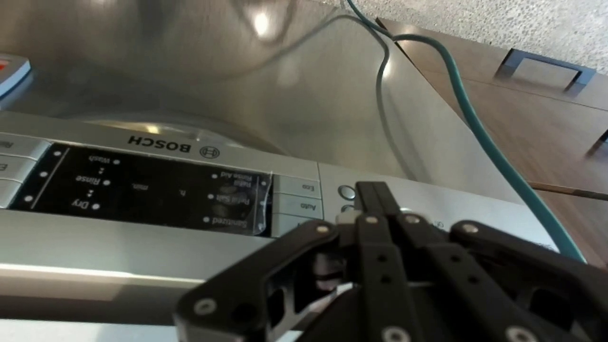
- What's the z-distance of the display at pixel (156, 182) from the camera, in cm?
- 18.7cm
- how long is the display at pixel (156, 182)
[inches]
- 4.2in
